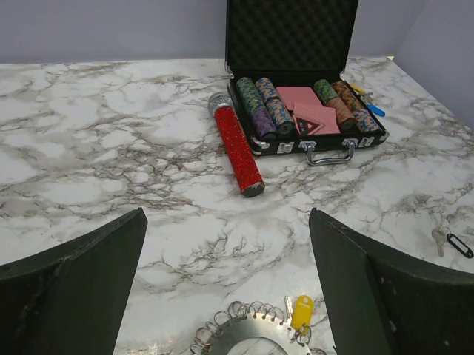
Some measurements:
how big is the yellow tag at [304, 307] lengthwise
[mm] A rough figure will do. 40 mm
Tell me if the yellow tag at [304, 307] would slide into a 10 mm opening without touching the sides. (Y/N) N
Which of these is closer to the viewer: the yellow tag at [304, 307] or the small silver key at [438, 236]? The yellow tag
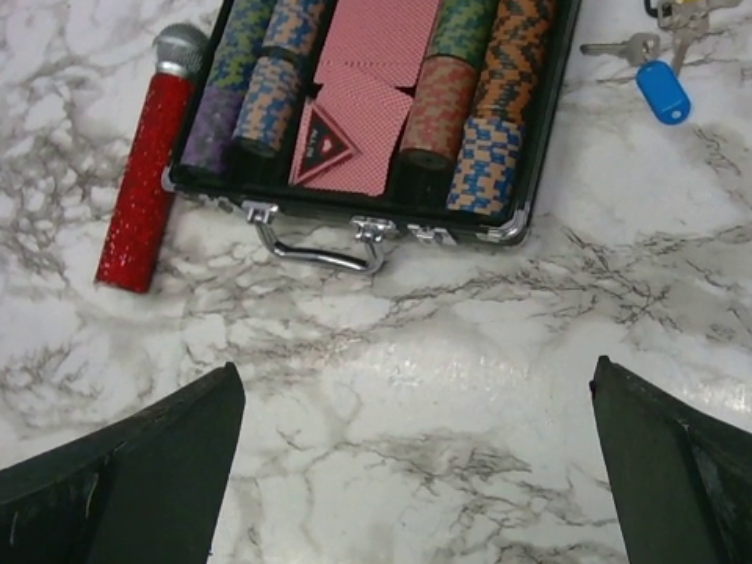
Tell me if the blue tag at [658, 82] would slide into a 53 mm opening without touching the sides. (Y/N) Y
